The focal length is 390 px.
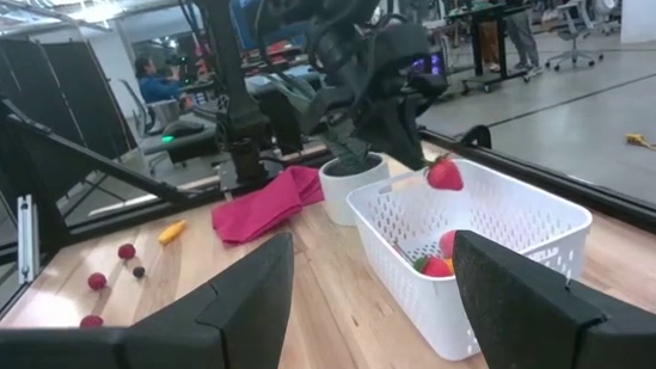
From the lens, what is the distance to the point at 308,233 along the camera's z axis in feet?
1.798

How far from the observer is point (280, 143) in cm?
111.5

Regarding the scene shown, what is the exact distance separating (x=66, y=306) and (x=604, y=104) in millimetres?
4139

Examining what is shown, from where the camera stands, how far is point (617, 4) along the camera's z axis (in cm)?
512.4

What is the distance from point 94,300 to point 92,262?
0.136 metres

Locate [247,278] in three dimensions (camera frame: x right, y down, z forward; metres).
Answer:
(-0.016, 0.018, 0.076)

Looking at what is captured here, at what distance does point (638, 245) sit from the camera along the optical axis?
0.373 m

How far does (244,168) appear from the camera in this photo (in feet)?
2.469

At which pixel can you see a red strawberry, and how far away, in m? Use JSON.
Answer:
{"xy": [443, 176], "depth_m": 0.371}

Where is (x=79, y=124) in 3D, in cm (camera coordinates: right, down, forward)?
(-285.8, -68.7, 447.4)

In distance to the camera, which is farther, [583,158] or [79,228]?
[583,158]

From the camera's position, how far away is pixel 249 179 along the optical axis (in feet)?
2.484

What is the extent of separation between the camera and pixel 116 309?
47.5cm

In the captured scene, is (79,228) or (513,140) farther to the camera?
(513,140)

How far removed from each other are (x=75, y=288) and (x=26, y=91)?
4300 millimetres

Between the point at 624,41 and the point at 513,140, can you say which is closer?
the point at 513,140

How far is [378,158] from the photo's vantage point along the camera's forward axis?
0.548 metres

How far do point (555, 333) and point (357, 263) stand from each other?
15.52 inches
